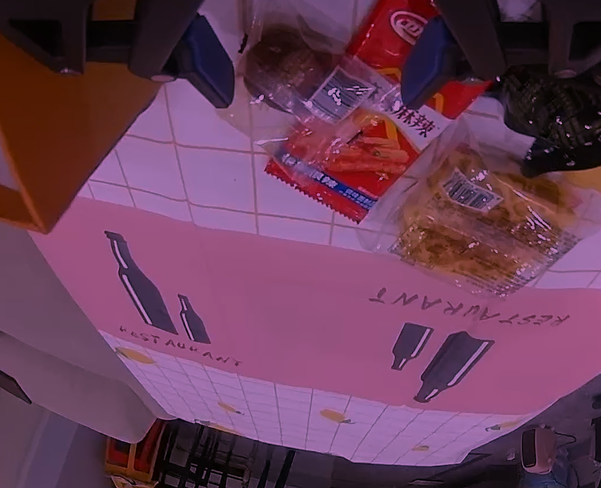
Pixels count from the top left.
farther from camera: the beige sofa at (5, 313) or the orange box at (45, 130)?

The beige sofa.

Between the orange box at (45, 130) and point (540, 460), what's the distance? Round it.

2.13 m.

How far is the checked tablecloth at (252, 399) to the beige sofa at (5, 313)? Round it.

0.47 m.

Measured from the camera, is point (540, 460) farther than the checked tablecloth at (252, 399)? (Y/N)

Y.

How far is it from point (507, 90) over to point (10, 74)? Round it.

0.16 m.

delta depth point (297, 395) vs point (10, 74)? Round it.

0.46 m.

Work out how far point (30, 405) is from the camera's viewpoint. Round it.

2.06 m.

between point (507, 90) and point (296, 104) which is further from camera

Point (296, 104).

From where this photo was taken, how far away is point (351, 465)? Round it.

3.02 m.

